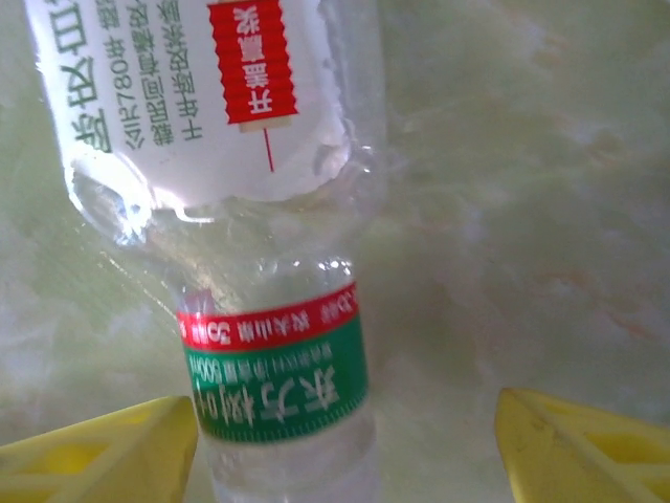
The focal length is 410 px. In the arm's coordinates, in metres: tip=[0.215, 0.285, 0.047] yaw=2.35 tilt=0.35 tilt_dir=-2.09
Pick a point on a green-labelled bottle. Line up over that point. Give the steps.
Green-labelled bottle: at (277, 388)
Spot straight below the gripper: (345, 412)
Offset right in the image ≈ -0.012 m
Offset up in the image ≈ 0.012 m
Image right, in the arm's axes = (cos(yaw), sin(yaw)) = (cos(2.35), sin(2.35)) = (-0.703, 0.711)
Image up, in the arm's axes = (-sin(yaw), cos(yaw)) = (-0.711, -0.703)
Move = offset right · image right + offset up · image up = -0.012 · (-0.703, 0.711) + 0.012 · (-0.711, -0.703) = (0.000, -0.017) m
Target = tip + move = (0.215, 0.285) + (0.000, -0.017) = (0.215, 0.268) m
Length of the move = √(0.000² + (-0.017)²) = 0.017 m
Lined up before moving (within 0.02 m)? 0.017 < 0.02, so yes
